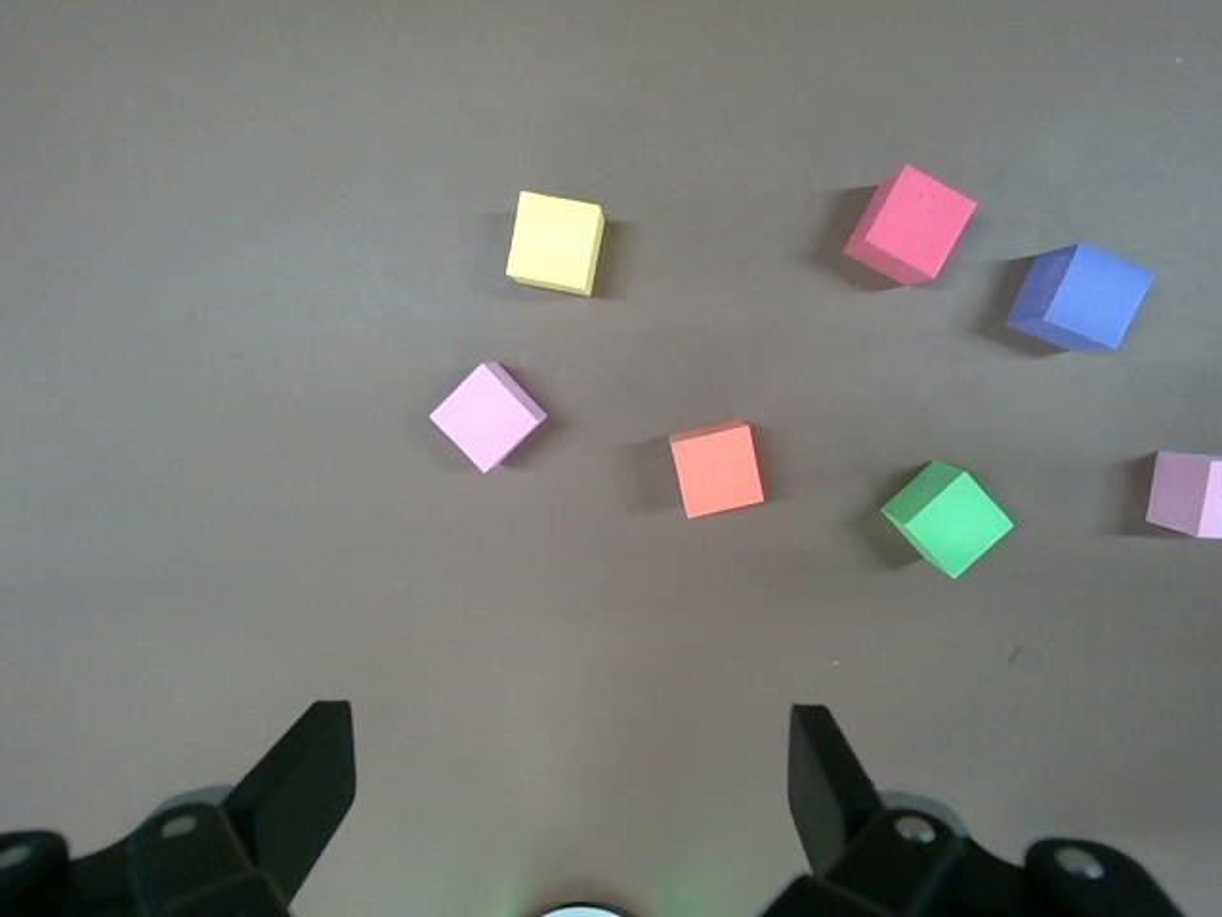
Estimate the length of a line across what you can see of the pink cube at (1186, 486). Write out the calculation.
Real size ≈ 6.0 cm
Edge pixels: (1183, 532), (1189, 456)
Size in pixels = √((1189 - 1183)² + (532 - 456)²) = 76 px
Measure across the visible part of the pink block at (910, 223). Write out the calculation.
Real size ≈ 7.3 cm
Edge pixels: (884, 272), (935, 181)
Size in pixels = √((935 - 884)² + (272 - 181)²) = 104 px
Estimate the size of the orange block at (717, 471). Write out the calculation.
Real size ≈ 6.5 cm
Edge pixels: (708, 426), (726, 508)
Size in pixels = √((726 - 708)² + (508 - 426)²) = 84 px
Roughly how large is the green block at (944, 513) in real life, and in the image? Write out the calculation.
Real size ≈ 7.7 cm
Edge pixels: (914, 480), (982, 555)
Size in pixels = √((982 - 914)² + (555 - 480)²) = 101 px
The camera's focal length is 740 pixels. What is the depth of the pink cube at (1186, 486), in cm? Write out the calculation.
Distance = focal length × real size / size in pixels = 740 × 6.0 / 76 = 58.4 cm
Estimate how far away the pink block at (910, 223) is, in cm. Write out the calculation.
Distance = focal length × real size / size in pixels = 740 × 7.3 / 104 = 51.9 cm
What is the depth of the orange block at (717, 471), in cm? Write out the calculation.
Distance = focal length × real size / size in pixels = 740 × 6.5 / 84 = 57.3 cm
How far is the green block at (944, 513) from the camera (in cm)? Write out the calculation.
Distance = focal length × real size / size in pixels = 740 × 7.7 / 101 = 56.4 cm
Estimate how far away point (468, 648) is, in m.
0.66
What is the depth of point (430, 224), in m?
0.61
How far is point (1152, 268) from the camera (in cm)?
59.5
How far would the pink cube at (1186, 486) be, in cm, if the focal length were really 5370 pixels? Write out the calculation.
Distance = focal length × real size / size in pixels = 5370 × 6.0 / 76 = 423.9 cm
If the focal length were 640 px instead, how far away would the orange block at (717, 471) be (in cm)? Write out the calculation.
Distance = focal length × real size / size in pixels = 640 × 6.5 / 84 = 49.5 cm
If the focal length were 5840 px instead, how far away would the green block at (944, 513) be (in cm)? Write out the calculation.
Distance = focal length × real size / size in pixels = 5840 × 7.7 / 101 = 445.2 cm
